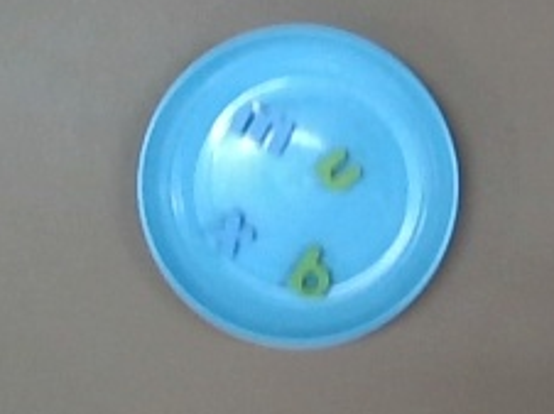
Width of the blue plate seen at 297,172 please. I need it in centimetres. about 19.9 centimetres
